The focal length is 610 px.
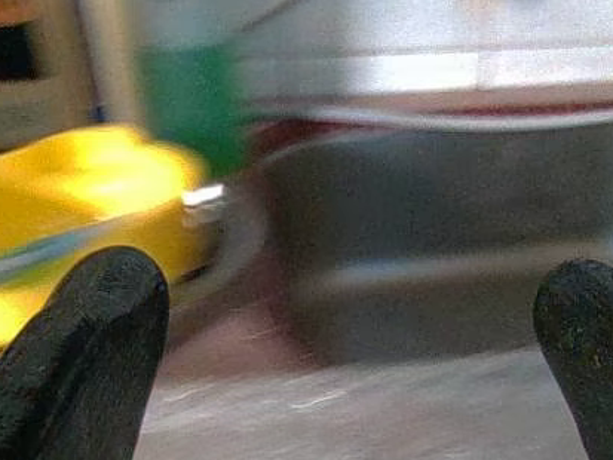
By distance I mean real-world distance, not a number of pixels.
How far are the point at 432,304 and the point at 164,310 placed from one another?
0.453 m

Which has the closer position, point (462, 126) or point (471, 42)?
point (462, 126)

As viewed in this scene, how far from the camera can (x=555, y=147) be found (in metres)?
0.520

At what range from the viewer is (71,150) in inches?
11.47

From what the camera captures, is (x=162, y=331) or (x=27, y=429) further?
(x=162, y=331)

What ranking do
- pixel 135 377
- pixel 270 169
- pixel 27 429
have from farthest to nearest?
pixel 270 169 > pixel 135 377 > pixel 27 429

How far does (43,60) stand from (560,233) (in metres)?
0.457

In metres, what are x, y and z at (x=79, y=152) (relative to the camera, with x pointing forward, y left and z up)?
(0.292, 0.110, 0.037)

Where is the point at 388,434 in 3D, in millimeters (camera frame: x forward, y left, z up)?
(167, -23, -58)

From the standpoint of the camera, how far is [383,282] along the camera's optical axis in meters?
0.543

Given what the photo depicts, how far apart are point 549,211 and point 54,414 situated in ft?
1.802

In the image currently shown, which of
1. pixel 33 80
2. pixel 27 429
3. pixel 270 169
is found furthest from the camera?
pixel 270 169

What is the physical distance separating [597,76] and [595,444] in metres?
0.600

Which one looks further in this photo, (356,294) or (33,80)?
(356,294)

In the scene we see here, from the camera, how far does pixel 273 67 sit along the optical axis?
55.5cm

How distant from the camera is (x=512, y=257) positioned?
0.560 meters

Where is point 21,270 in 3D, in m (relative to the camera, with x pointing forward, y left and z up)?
(0.175, 0.083, -0.012)

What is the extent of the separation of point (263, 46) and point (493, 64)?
0.222m

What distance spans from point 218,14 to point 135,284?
30.6cm

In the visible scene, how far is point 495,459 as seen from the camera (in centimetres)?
15.7

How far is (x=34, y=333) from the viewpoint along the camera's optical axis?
74mm

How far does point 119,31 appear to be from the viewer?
356 mm

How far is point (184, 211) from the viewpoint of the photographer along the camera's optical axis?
0.234 metres
